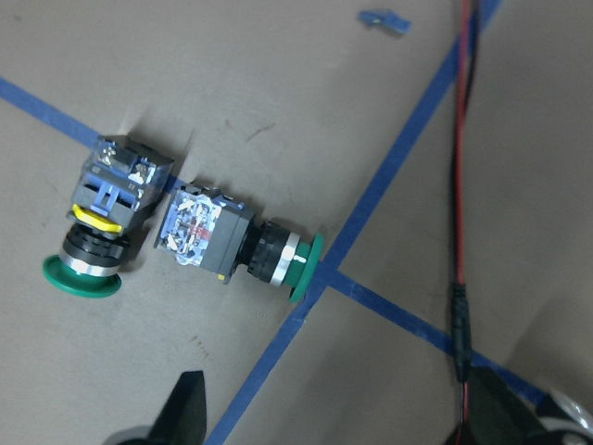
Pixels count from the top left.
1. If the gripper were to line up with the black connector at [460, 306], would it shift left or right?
It's right for the black connector at [460, 306].
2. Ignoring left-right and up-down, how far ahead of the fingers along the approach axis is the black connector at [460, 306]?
Roughly 0.09 meters.
